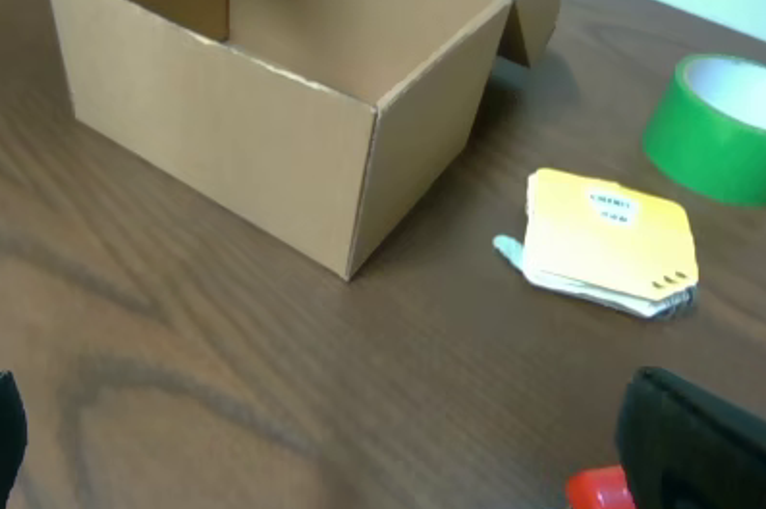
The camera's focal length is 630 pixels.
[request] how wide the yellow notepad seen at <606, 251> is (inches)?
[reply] 3.2in
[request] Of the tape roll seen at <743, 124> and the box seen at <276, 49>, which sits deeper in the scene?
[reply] The box
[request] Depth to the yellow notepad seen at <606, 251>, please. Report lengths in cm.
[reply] 30.0cm
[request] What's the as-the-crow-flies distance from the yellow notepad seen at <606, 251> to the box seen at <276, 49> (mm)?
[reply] 247mm
